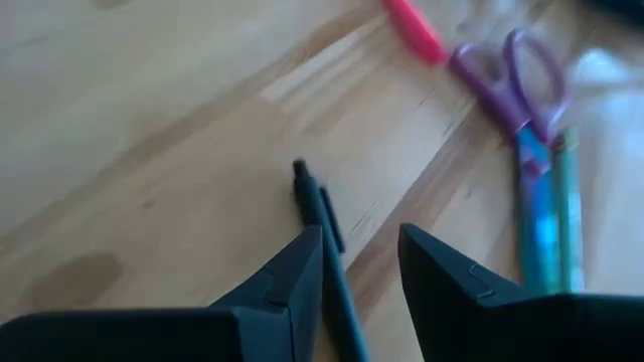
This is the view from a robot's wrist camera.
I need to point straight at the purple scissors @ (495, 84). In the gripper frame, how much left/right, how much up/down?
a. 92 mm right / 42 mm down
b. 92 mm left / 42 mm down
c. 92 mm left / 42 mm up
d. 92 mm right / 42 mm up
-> d
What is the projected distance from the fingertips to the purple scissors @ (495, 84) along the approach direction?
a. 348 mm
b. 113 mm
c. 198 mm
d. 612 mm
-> b
